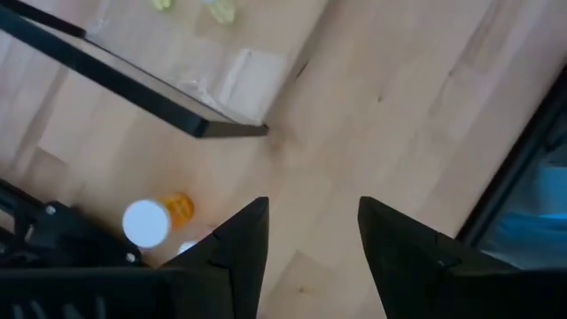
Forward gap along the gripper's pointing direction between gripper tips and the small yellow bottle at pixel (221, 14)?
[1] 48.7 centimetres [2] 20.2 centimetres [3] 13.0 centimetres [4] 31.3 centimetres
[2]
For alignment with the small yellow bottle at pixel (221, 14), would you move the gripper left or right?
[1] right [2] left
[2]
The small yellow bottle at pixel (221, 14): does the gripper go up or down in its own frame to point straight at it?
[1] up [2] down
[1]
